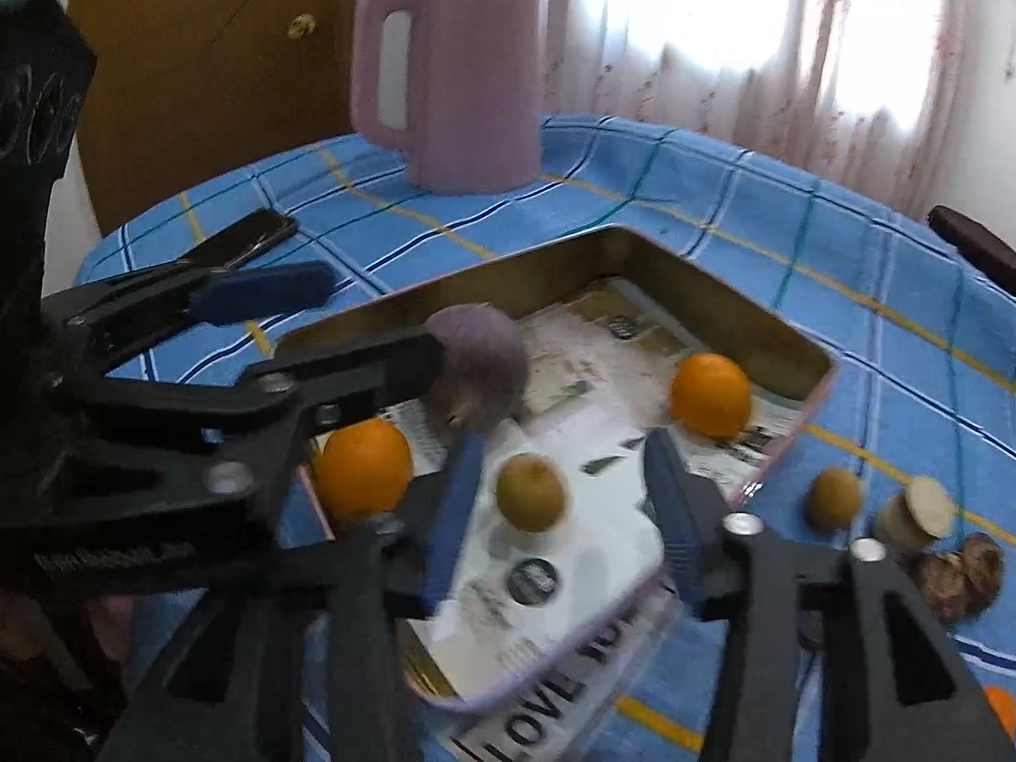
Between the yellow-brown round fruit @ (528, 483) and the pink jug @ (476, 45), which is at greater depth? pink jug
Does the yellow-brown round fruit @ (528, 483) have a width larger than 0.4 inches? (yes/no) Yes
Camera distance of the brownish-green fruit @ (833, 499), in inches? 5.6
